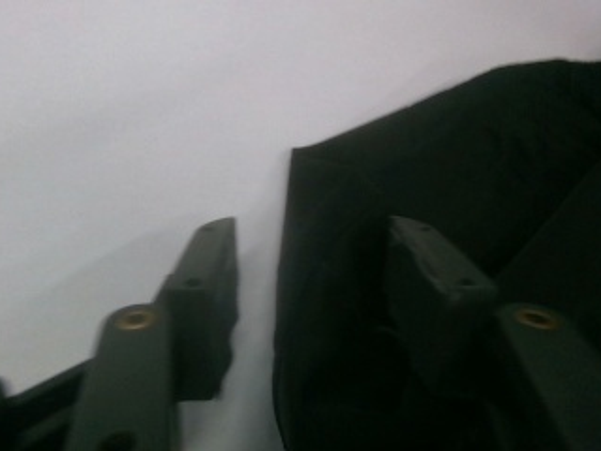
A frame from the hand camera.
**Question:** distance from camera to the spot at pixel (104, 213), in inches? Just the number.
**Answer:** 5

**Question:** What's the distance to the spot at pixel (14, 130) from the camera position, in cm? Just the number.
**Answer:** 12

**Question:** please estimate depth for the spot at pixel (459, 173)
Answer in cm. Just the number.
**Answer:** 16

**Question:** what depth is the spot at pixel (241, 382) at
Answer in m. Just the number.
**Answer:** 0.10

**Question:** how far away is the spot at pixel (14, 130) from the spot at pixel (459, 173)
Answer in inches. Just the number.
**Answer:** 6

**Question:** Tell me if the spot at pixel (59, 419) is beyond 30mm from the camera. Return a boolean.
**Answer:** True

